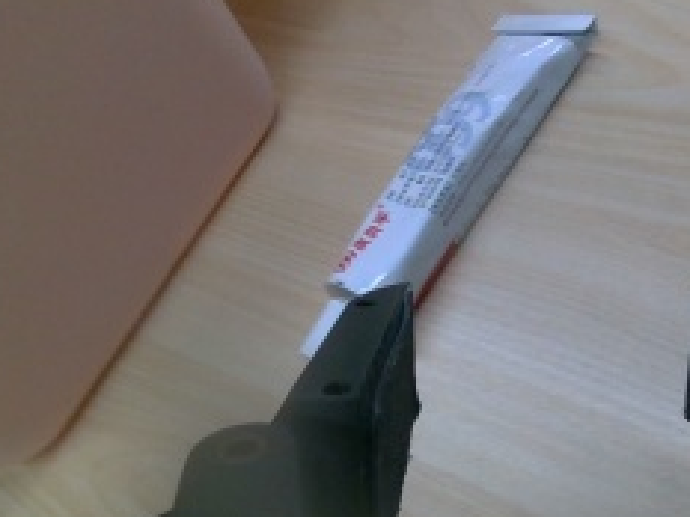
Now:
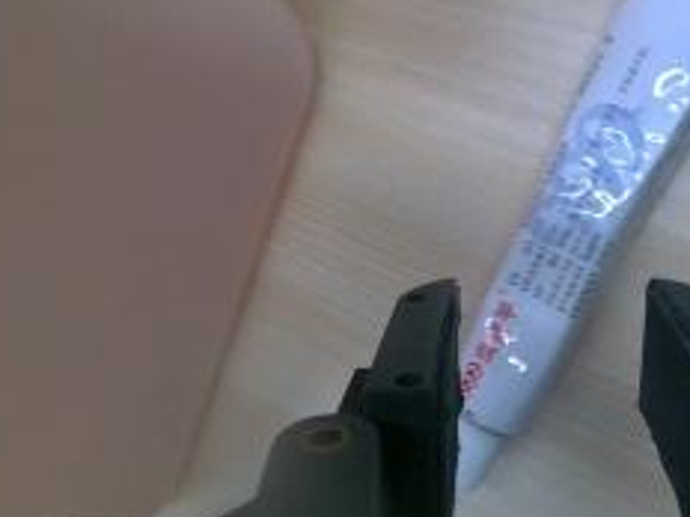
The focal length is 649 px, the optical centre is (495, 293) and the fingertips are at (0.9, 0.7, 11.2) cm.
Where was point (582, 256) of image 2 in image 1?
[441, 172]
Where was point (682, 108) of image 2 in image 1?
[518, 91]
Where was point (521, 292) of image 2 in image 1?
[395, 204]
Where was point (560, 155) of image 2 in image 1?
[432, 123]
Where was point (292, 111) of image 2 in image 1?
[255, 125]
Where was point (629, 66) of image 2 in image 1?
[482, 74]
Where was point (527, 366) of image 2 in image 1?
[394, 251]
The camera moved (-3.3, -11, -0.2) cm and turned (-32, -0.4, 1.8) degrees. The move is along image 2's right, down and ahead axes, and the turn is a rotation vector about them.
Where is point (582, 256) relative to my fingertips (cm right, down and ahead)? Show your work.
Match in image 1: (441, 172)
Lens distortion: small
With the camera's turn undone = (441, 172) rotated by (32, 0.4, -1.8) degrees = (416, -300)
Parallax in y = -300 - 256 = -556 px
Pixels from centre = -300 - 293 = -593 px
Depth = (focal length * move down - pixels from centre * move ahead) / parallax = (649 * (-11) - (-593) * (-0.2)) / (-556) = (-7139 - 118.6) / (-556) = -7257.6 / (-556) = 13.1 cm
Right of the camera = (x - centre x) * depth / focal length = (582 - 495) * 13.1 / 649 = 1.8 cm
Down from the camera = (y - centre y) * depth / focal length = (256 - 293) * 13.1 / 649 = -0.7 cm
Offset = (right, down, depth) - fingertips = (1.8, -0.7, 13.1) - (0.9, 0.7, 11.2) = (0.9, -1.4, 1.9) cm
If I closed now, would that point be between the fingertips? no
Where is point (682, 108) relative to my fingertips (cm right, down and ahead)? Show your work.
Match in image 1: (518, 91)
Lens distortion: small
With the camera's turn undone = (518, 91) rotated by (32, 0.4, -1.8) degrees = (517, -463)
Parallax in y = -463 - 108 = -571 px
Pixels from centre = -463 - 293 = -756 px
Depth = (focal length * move down - pixels from centre * move ahead) / parallax = (649 * (-11) - (-756) * (-0.2)) / (-571) = (-7139 - 151.2) / (-571) = -7290.2 / (-571) = 12.8 cm
Right of the camera = (x - centre x) * depth / focal length = (682 - 495) * 12.8 / 649 = 3.7 cm
Down from the camera = (y - centre y) * depth / focal length = (108 - 293) * 12.8 / 649 = -3.6 cm
Offset = (right, down, depth) - fingertips = (3.7, -3.6, 12.8) - (0.9, 0.7, 11.2) = (2.8, -4.3, 1.6) cm
If I closed now, would that point be between the fingertips? no
